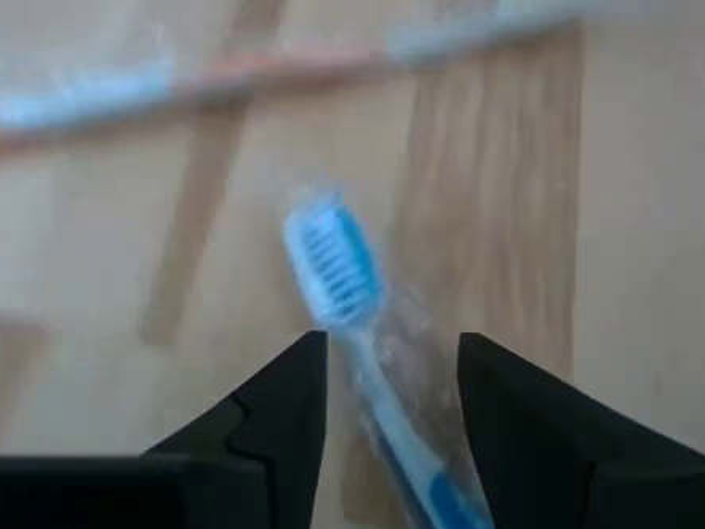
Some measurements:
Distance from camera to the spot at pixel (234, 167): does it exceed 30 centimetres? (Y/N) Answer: N
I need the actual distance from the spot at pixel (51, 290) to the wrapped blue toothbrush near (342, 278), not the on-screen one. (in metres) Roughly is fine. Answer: roughly 0.07 metres
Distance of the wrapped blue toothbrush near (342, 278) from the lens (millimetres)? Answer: roughly 116 millimetres
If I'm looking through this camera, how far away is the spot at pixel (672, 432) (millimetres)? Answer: roughly 113 millimetres
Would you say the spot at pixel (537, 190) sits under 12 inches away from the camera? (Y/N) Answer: Y
